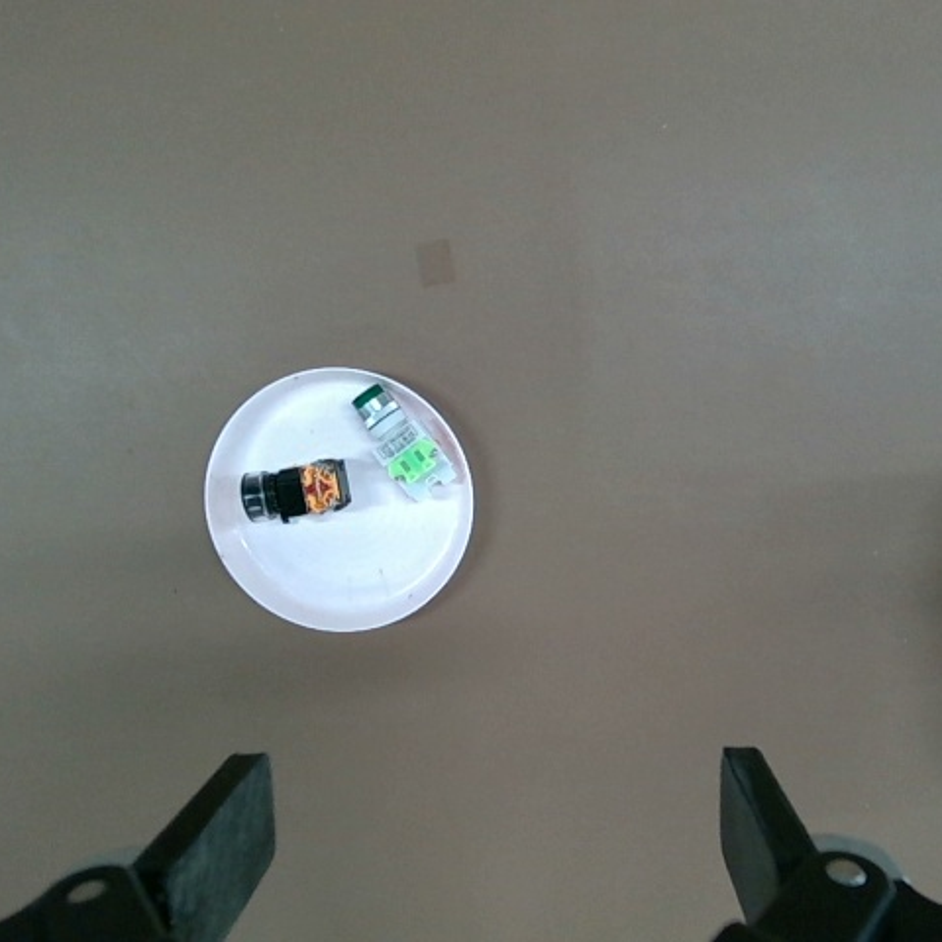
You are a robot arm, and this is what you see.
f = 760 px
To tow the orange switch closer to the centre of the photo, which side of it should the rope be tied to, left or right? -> right
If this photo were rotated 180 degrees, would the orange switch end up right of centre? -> yes
